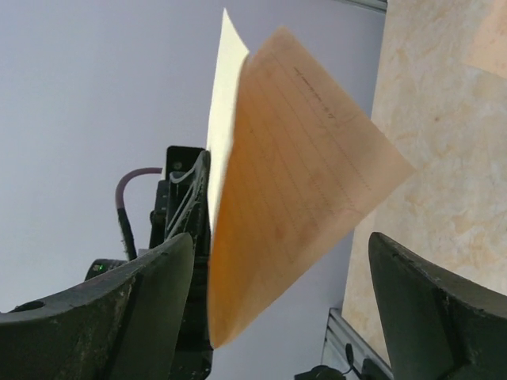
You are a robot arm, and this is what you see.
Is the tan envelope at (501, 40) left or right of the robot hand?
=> right
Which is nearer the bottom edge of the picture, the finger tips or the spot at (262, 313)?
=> the spot at (262, 313)
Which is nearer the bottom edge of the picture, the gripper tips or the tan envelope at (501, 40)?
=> the gripper tips
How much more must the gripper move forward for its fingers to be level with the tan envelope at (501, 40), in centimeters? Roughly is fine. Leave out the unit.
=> 32
